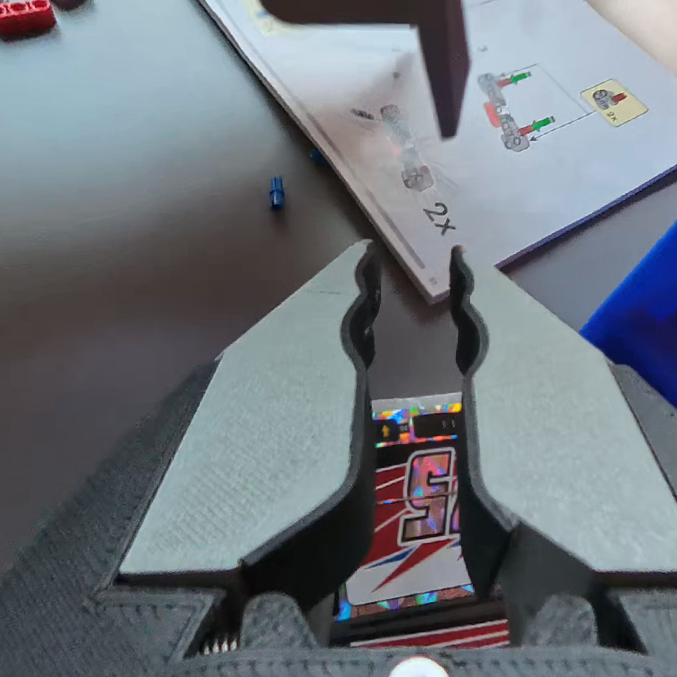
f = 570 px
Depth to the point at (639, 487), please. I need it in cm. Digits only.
7.0
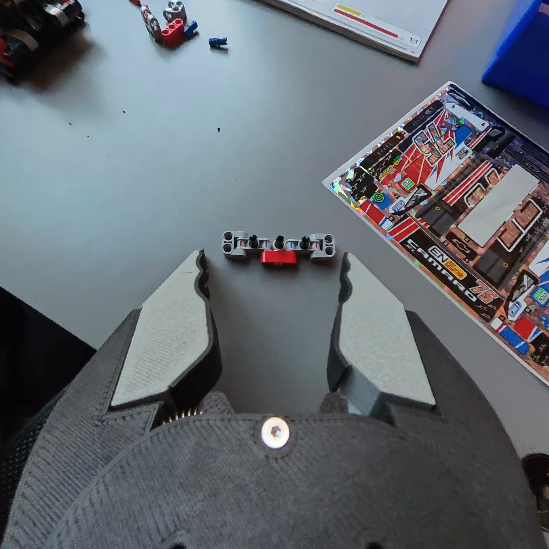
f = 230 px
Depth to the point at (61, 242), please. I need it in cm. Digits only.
14.8
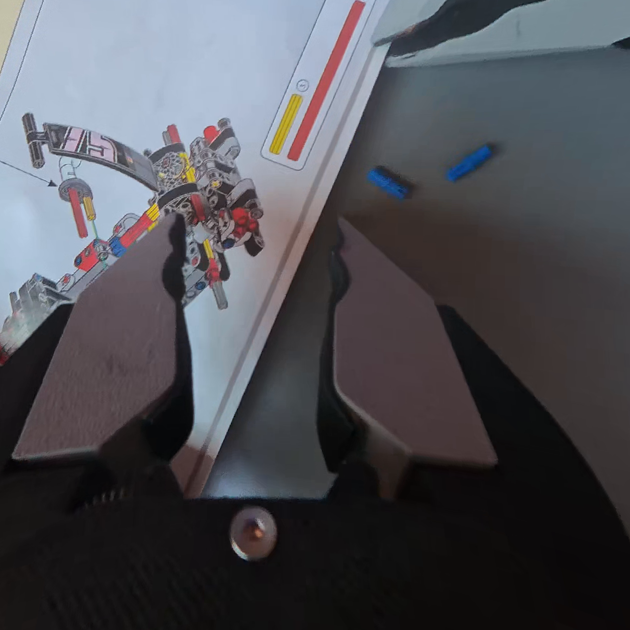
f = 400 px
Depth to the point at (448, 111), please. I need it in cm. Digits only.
14.6
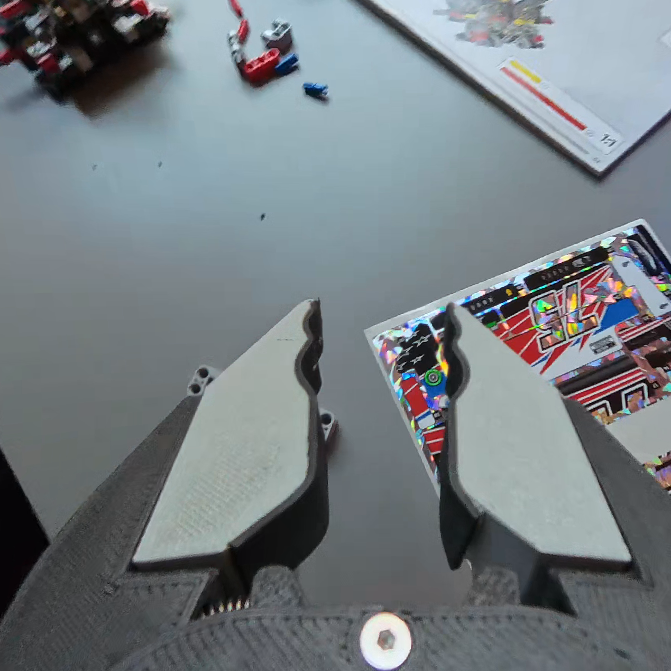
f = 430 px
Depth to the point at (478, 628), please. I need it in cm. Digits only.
4.8
